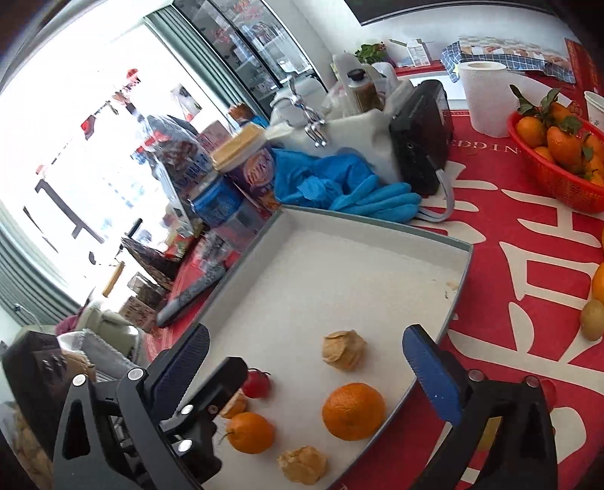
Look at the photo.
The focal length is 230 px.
Report the point-to-point distance between the surface at (289, 336) and the surface at (439, 236). Measure in cm. Round it. Answer in JSON.
=> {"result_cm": 14}
Depth of the surface at (289, 336) from the viewer, in cm? Round it. Answer in JSON.
=> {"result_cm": 19}
From the camera, how far is the surface at (103, 255), in cm? Round it. Answer in JSON.
=> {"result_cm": 251}
